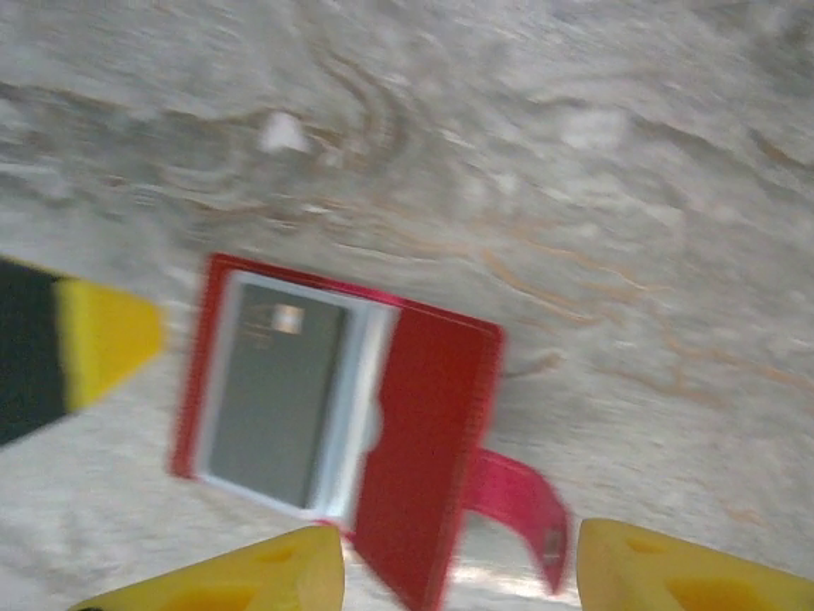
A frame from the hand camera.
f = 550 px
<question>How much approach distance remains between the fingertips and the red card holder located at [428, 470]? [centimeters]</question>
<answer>8.5</answer>
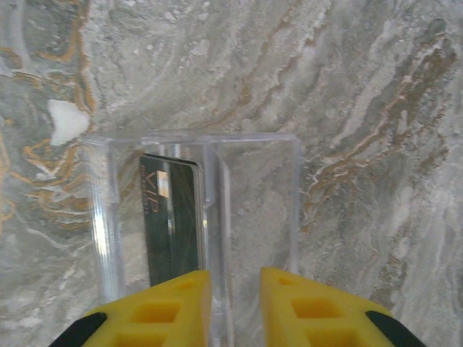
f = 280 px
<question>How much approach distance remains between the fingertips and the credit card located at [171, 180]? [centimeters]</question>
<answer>3.3</answer>
